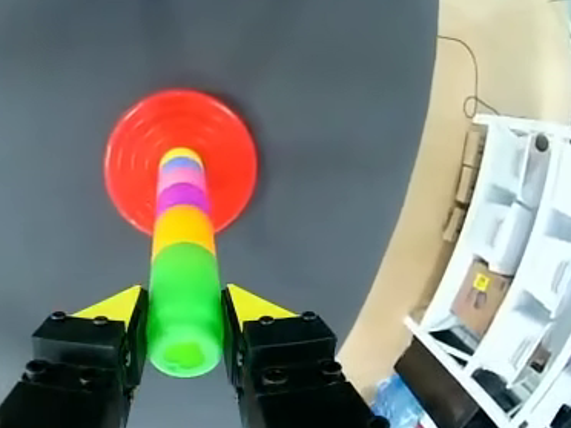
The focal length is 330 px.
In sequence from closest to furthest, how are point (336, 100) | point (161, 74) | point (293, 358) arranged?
1. point (293, 358)
2. point (161, 74)
3. point (336, 100)

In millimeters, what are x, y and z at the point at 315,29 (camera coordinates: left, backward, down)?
(-48, -349, -217)

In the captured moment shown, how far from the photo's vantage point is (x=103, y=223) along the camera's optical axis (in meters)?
0.343

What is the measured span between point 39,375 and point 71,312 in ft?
1.310

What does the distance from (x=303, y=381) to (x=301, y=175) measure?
1.106 ft

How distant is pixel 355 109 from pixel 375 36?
106 mm

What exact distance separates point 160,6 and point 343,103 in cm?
24.7

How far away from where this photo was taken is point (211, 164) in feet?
1.112

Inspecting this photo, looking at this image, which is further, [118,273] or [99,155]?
[118,273]

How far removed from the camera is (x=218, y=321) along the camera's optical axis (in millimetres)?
104

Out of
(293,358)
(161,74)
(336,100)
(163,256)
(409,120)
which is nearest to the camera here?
(293,358)

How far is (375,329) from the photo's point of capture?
1667 millimetres

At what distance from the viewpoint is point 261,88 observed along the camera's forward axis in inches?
13.84

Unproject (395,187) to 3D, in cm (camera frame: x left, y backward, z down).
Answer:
(-16.1, -45.2, -3.3)

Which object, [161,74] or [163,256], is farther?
[161,74]

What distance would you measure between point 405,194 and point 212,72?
0.319 metres

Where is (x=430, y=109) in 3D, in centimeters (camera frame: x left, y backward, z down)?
(-69.5, -134.2, -44.0)

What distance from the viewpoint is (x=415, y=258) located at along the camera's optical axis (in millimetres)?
1574

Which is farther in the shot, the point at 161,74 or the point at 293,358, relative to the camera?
the point at 161,74

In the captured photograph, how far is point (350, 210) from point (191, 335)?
367 mm

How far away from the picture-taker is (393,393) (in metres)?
1.869

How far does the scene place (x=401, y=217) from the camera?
1464mm

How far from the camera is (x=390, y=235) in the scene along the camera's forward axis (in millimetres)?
476
